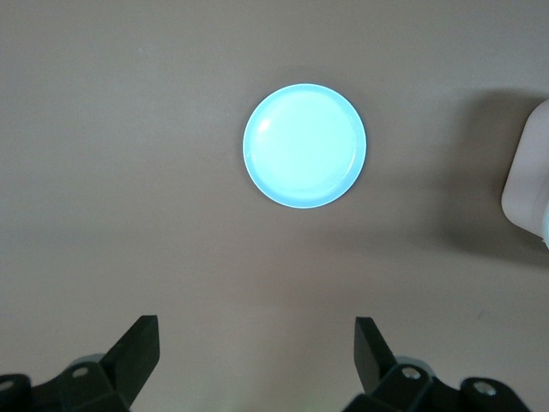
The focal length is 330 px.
If I'm looking through this camera, how far away is the box @ 529,180, in centimeters?

43.9 centimetres.

Range to the blue plate @ 304,144, in centimeters?

51.2 centimetres.

Could you estimate how far the spot at pixel 383,225 is from the camera, in centimeters?

53.8 centimetres.

